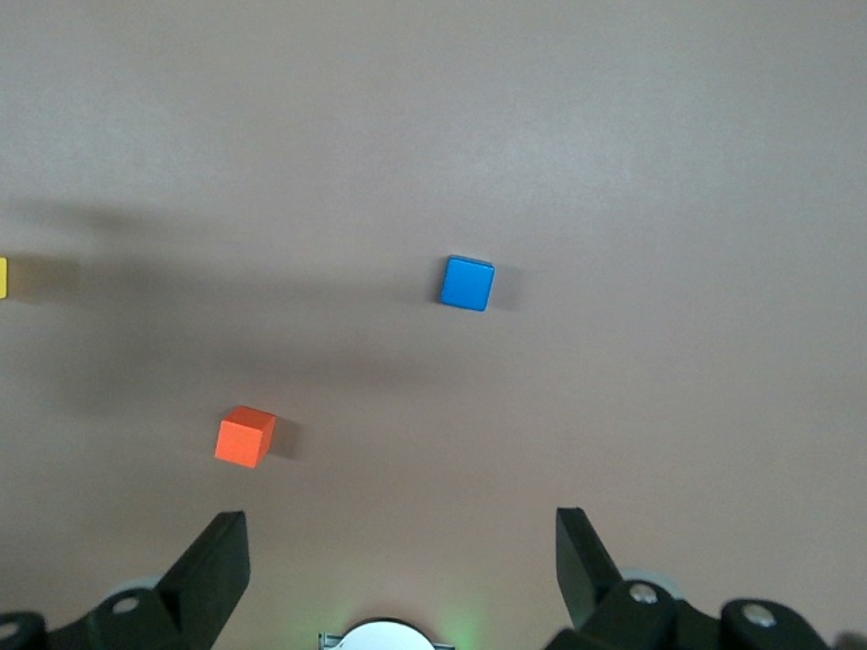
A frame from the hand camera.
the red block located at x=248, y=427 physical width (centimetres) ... 6
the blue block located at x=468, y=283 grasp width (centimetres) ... 5
